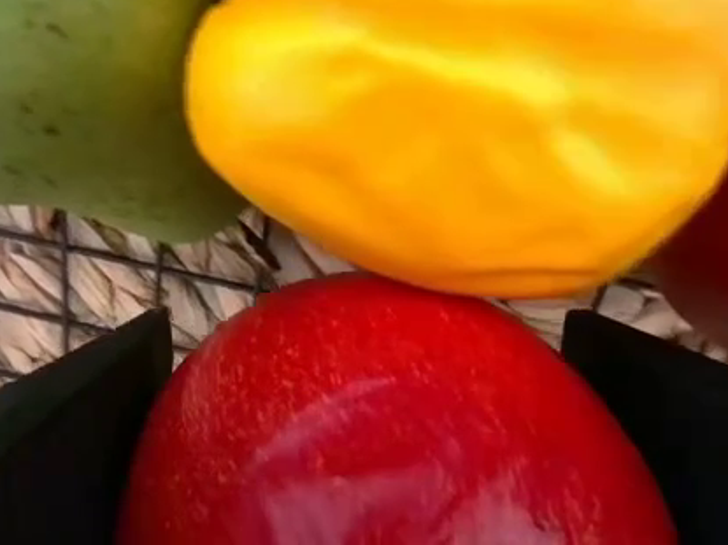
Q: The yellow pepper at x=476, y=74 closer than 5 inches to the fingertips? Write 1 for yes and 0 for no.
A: 1
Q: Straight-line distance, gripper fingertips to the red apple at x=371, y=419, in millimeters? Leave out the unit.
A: 44
